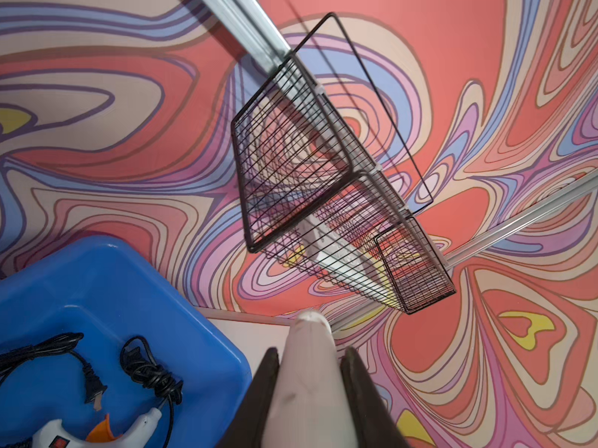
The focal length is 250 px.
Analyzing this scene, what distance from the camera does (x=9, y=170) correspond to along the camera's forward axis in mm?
273

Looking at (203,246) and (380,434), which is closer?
(380,434)

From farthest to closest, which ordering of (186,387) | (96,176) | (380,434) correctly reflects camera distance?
(186,387) > (96,176) > (380,434)

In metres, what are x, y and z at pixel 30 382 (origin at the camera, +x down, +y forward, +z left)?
(0.180, 0.321, 0.326)

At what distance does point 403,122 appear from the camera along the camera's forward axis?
1.236ft

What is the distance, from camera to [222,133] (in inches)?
12.26

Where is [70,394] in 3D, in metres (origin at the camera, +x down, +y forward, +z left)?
(0.207, 0.341, 0.296)

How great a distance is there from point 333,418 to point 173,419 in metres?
0.46

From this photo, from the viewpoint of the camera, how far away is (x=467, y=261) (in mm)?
756

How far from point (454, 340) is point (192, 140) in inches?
32.05

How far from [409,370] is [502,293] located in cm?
33.8

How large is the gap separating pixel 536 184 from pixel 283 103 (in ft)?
2.27

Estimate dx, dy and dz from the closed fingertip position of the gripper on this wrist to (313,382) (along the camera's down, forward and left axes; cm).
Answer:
(-0.7, -2.4, -0.1)

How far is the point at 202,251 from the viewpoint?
1.501 ft

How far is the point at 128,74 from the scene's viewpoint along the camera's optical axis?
0.24 meters

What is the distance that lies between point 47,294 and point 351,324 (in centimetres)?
82.8

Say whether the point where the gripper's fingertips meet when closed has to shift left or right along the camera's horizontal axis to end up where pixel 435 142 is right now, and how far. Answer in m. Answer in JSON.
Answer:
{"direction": "right", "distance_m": 0.233}

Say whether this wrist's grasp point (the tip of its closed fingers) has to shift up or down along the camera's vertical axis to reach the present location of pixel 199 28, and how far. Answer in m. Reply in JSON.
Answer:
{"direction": "up", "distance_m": 0.218}

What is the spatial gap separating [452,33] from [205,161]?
0.35 meters

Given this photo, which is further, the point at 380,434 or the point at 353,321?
the point at 353,321

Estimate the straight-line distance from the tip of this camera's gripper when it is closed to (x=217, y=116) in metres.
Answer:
0.28

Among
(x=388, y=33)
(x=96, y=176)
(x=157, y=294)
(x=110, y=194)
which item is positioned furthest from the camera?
(x=157, y=294)

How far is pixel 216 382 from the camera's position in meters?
0.42

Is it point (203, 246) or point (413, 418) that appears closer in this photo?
point (203, 246)

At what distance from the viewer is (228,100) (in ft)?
0.93

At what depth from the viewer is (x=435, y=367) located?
28.32 inches

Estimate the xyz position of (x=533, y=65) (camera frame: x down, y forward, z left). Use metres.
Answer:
(-0.227, 0.367, -0.360)
